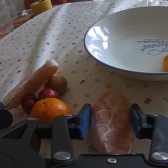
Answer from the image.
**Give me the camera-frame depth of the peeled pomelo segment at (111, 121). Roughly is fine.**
About 12 cm.

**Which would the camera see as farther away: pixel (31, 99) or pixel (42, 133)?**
Pixel (31, 99).

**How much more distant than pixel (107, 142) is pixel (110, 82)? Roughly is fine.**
About 10 cm.

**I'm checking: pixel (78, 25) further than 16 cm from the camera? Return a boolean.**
True

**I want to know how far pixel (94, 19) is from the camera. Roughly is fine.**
About 39 cm.

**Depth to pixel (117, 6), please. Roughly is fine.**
About 40 cm.

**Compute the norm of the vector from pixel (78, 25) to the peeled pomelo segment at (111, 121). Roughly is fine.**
About 31 cm.

